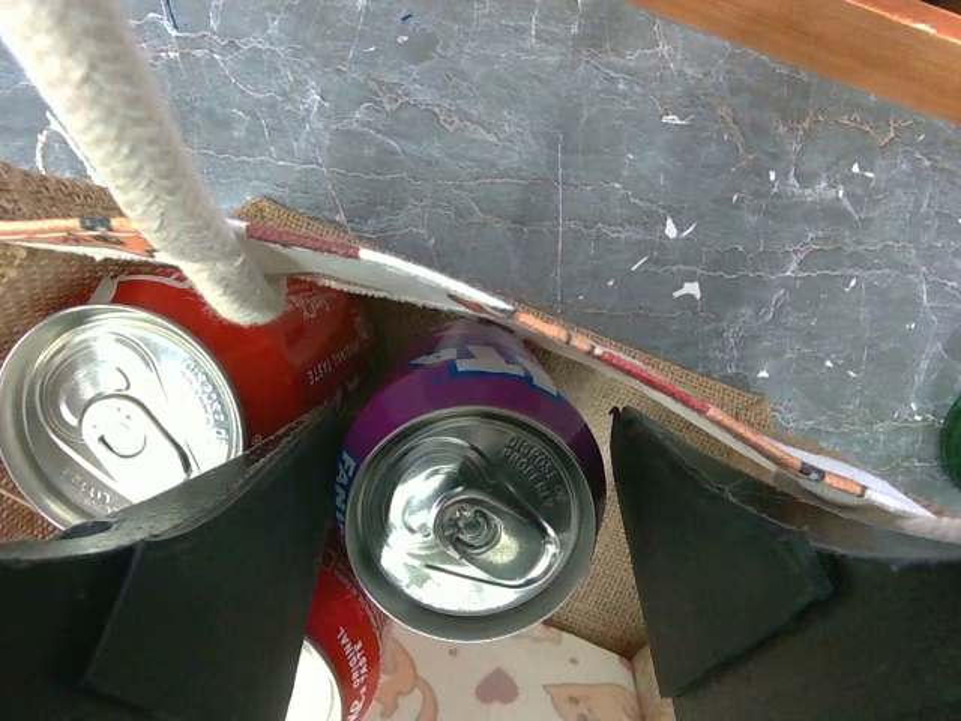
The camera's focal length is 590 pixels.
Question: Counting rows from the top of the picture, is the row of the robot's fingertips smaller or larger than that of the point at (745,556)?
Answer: smaller

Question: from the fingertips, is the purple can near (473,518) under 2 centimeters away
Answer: nope

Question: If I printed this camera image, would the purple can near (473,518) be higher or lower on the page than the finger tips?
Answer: lower

